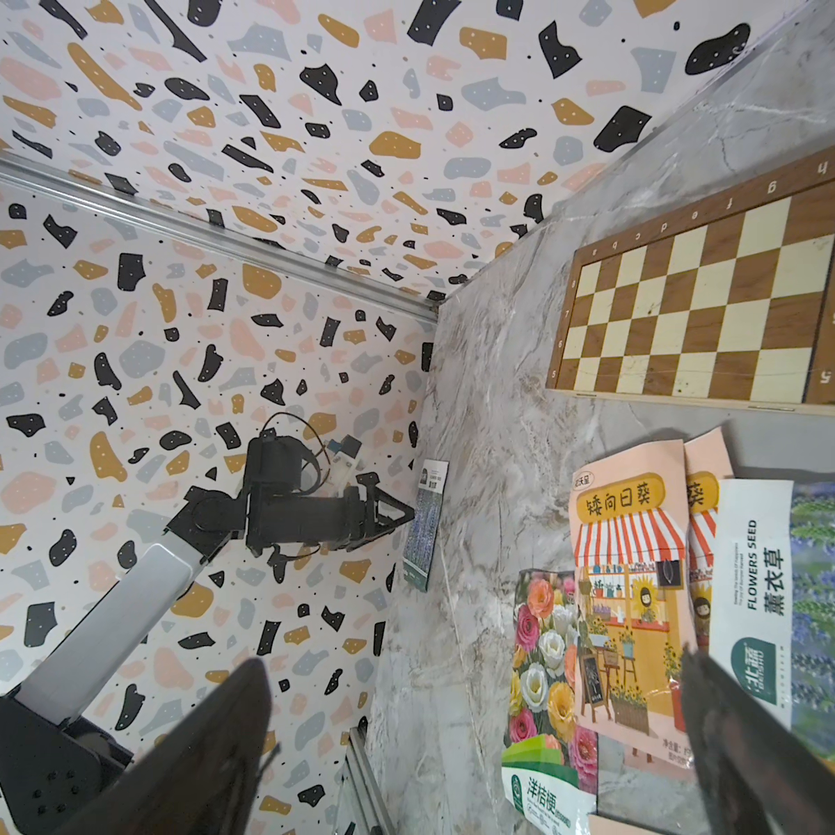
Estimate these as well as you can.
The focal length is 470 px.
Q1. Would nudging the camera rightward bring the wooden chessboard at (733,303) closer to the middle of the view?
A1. yes

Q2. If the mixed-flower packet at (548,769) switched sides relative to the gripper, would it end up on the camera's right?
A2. no

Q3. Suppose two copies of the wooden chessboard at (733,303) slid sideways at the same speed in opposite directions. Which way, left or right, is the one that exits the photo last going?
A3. left

